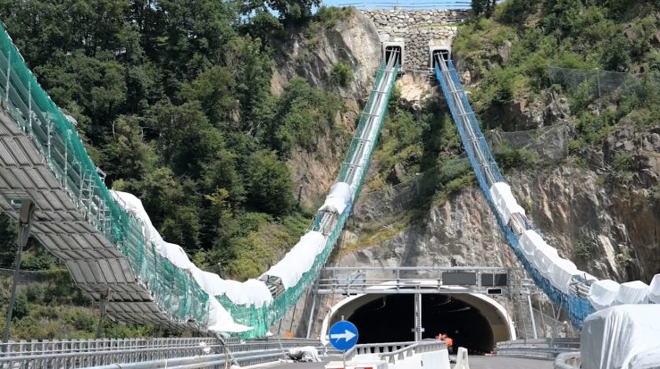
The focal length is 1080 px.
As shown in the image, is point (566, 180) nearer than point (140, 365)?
No

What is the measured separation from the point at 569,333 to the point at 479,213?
42.9 ft

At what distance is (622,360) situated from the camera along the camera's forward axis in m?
12.7

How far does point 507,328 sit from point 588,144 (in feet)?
50.9

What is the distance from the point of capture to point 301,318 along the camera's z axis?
73.4 m

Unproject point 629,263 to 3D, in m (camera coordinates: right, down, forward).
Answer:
(20.10, 5.28, 71.74)

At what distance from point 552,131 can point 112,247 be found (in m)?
47.8

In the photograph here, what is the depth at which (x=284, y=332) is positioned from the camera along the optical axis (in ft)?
231

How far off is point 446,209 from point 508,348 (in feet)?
65.8

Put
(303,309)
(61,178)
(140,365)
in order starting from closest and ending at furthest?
1. (140,365)
2. (61,178)
3. (303,309)

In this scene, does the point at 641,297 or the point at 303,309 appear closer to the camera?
the point at 641,297

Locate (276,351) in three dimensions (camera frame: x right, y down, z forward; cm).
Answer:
(-241, 752, 4851)

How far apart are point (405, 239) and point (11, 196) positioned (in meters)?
47.8

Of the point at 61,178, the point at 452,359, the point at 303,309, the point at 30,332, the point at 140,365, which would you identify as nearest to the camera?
the point at 140,365

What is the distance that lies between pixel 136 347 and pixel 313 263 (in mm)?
39025

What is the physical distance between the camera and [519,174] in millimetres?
78568

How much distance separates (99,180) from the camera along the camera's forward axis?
121 ft

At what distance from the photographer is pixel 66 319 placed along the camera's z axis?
64978 millimetres

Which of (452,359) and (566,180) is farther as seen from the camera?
(566,180)

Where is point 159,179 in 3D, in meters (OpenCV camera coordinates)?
(-12.43, -0.39, 78.92)

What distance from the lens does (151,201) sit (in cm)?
7892

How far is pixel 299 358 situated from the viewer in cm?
5060

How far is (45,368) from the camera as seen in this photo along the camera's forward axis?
23023 millimetres
